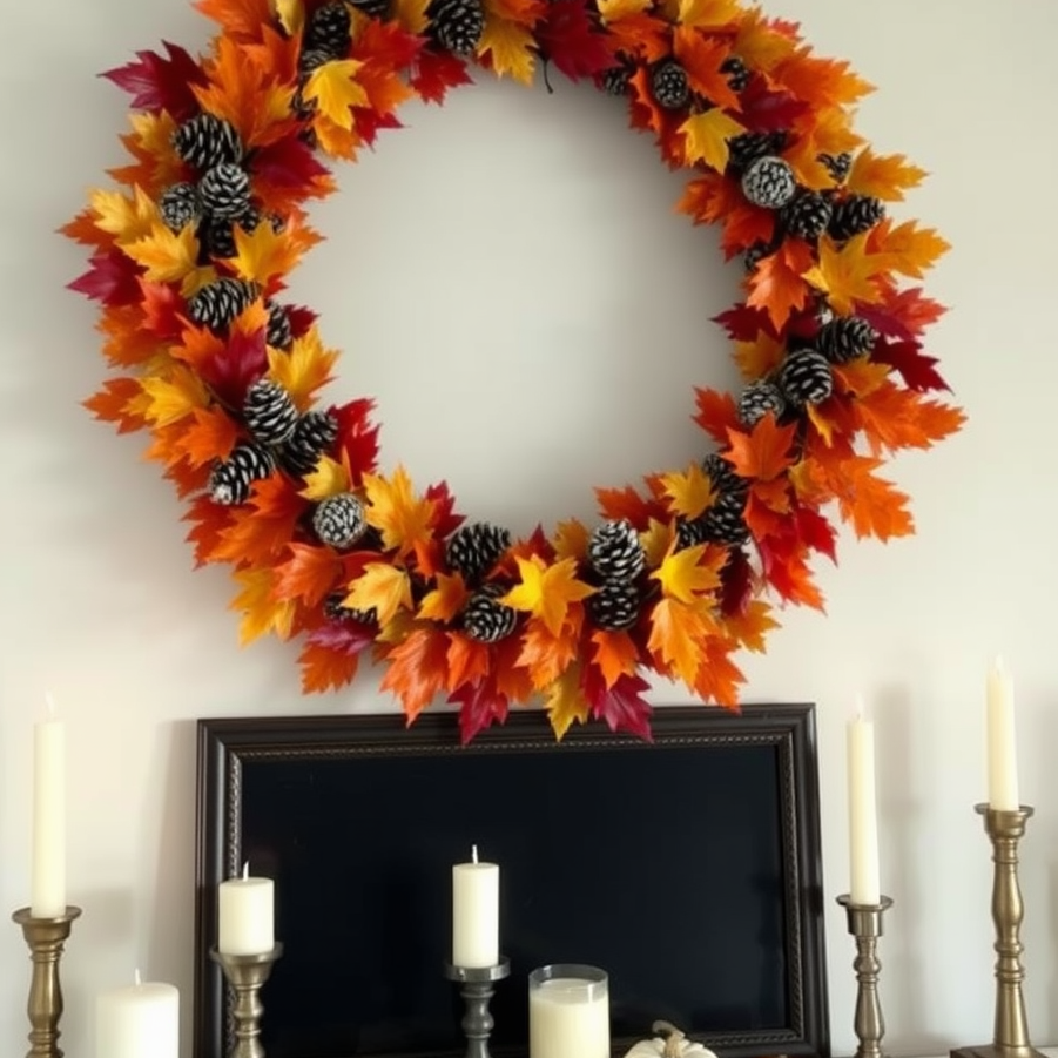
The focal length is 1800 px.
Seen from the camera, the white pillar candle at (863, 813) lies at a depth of 4.5 feet.
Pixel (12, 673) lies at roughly 4.5 feet from the camera.
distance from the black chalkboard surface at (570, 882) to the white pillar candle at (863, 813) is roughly 0.8 feet
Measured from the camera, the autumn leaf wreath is 4.4 feet away.
